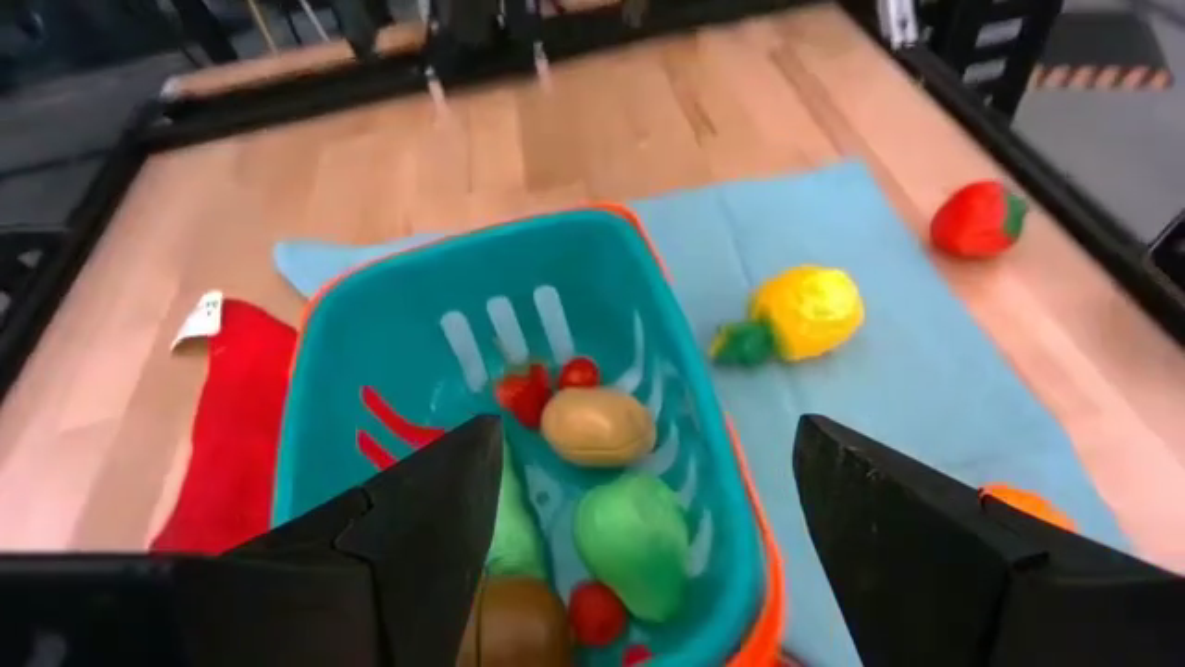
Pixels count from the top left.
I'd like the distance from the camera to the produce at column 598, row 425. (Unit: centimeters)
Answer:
The produce at column 598, row 425 sits about 28.5 centimeters away.
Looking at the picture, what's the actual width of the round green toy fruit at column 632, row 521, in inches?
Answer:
I'd say 1.8 inches.
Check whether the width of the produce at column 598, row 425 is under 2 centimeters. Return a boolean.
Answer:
False
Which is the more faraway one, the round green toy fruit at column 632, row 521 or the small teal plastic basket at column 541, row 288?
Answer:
Probably the small teal plastic basket.
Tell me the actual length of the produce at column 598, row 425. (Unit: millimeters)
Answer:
I make the produce at column 598, row 425 about 56 millimeters.
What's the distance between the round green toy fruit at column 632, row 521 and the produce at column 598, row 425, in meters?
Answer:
My estimate is 0.055 meters.
